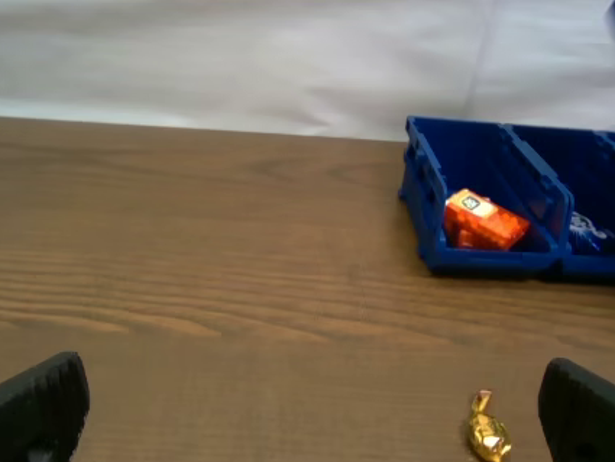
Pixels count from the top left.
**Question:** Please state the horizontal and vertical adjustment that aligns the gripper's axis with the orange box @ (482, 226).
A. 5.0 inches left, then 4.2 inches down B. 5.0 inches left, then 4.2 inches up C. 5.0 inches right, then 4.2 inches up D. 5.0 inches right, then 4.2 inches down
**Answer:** D

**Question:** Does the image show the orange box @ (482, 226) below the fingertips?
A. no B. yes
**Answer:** A

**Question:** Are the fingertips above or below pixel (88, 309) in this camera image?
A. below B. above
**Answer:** A

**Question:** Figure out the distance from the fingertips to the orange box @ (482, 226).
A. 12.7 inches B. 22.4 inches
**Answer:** A

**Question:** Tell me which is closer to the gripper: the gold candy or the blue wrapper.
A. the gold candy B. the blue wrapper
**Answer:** A

